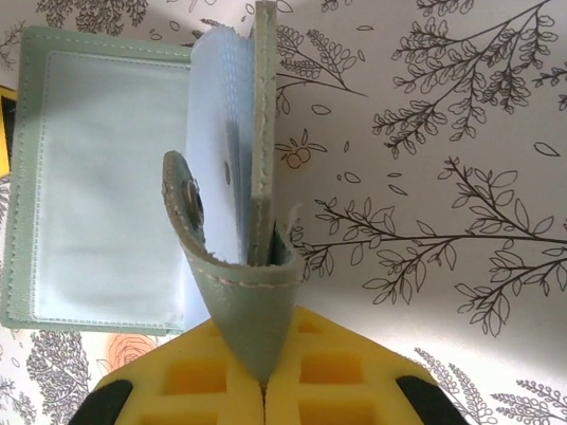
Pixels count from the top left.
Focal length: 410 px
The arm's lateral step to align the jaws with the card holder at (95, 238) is 2.3 inches to the left.
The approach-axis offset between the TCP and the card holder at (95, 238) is 2.1 inches.
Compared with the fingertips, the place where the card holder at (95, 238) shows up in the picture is higher.
